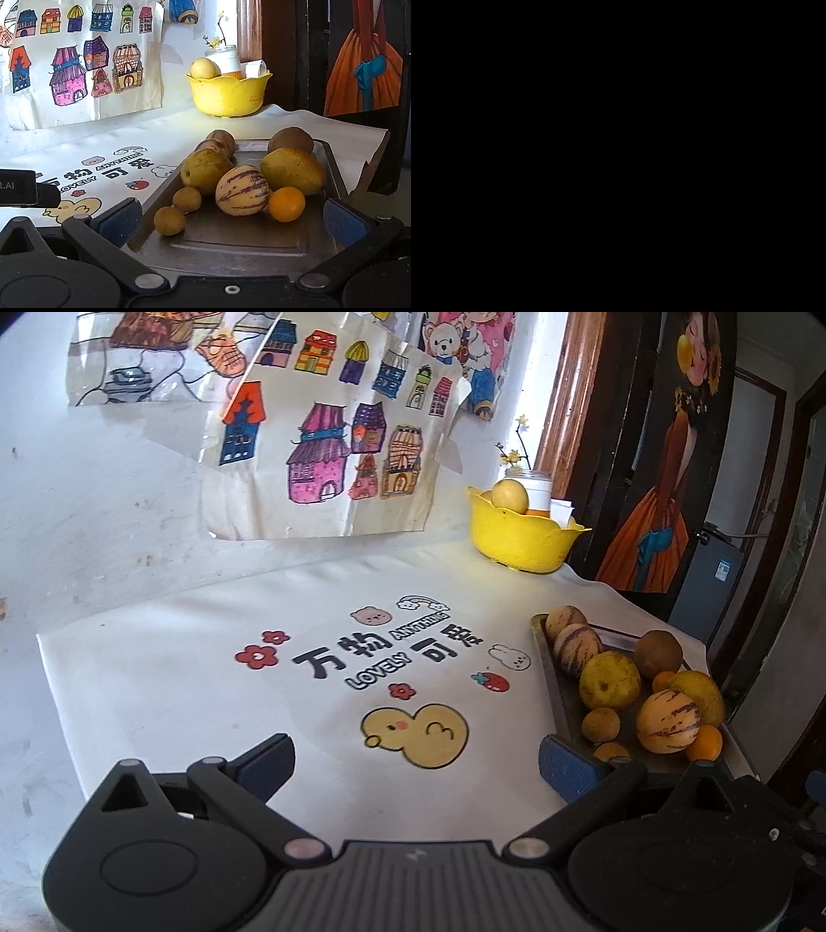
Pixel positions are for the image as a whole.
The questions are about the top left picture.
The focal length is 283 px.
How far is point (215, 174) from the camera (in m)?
0.29
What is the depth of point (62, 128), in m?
0.47
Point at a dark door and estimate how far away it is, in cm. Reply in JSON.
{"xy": [364, 5], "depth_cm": 98.0}
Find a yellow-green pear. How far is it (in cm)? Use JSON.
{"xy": [204, 169], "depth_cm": 28.7}
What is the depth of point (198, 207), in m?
0.28
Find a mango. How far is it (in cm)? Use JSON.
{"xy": [292, 169], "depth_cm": 27.3}
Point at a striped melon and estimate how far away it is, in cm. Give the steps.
Pixel: (242, 190)
Edge pixels: (220, 208), (264, 177)
Size in pixels = sqrt((264 - 220)^2 + (208 - 177)^2) = 54 px
Physical size: about 5.1 cm
Depth = focal length * physical size / size in pixels = 283 * 5.1 / 54 = 26.7 cm
